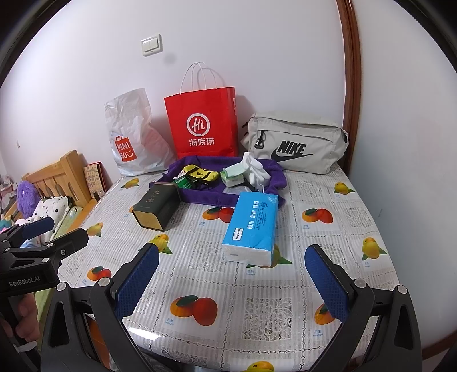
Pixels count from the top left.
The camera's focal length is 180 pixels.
Looking at the picture, what's the actual width of the blue tissue pack?
[1] 8.7 centimetres
[2] 5.5 centimetres
[1] 8.7 centimetres
Who's farther from the camera here, the purple cloth tray or the red paper bag at <202, 118>?
[1] the purple cloth tray
[2] the red paper bag
[2] the red paper bag
